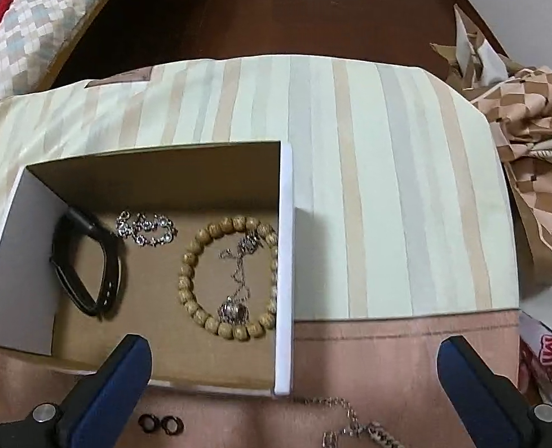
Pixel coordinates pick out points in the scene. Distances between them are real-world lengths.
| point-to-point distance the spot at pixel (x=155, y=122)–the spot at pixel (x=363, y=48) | 90.7 cm. |
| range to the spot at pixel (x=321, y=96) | 27.1 cm. |
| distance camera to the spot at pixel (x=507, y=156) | 43.8 cm. |
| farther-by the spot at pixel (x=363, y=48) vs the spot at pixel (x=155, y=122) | 68.7 cm. |
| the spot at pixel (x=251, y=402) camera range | 18.4 cm. |
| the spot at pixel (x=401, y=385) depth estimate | 18.0 cm. |
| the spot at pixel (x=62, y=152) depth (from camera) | 26.2 cm. |
